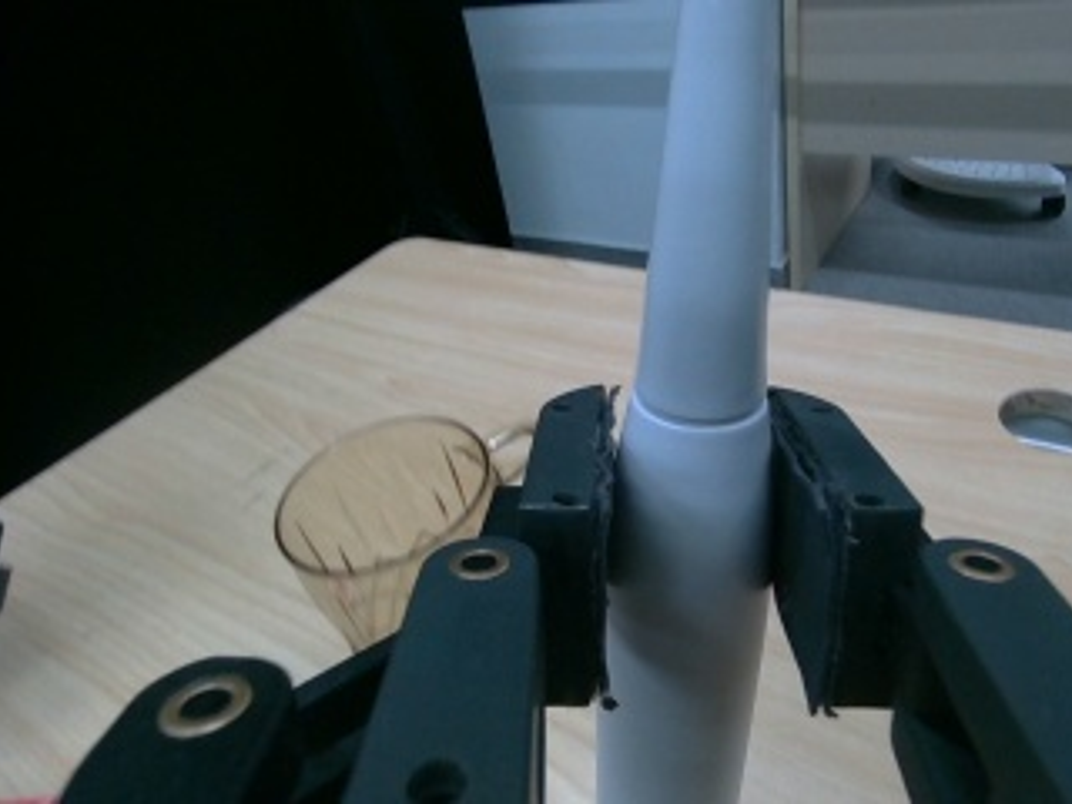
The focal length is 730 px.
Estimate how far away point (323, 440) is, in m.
0.45
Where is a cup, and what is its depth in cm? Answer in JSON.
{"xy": [386, 517], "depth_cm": 29.1}
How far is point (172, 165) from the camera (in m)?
1.25
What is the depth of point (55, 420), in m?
1.19
